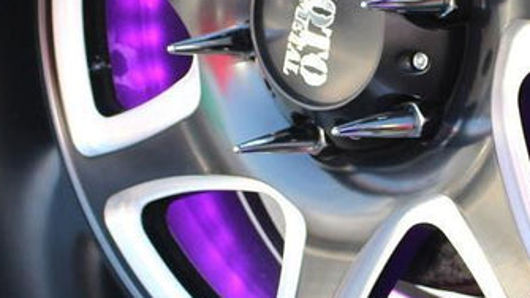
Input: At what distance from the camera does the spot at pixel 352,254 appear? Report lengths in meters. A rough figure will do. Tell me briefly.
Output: It's roughly 1.3 m from the lens.
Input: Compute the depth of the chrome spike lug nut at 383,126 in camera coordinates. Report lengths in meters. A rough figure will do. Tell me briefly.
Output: Looks like 1.2 m.
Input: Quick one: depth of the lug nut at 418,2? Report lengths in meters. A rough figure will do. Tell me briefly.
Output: Approximately 1.2 m.
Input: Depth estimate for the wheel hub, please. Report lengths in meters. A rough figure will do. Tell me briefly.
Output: It's about 1.2 m away.
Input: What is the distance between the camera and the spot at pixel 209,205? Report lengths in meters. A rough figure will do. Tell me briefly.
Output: 1.5 m or so.
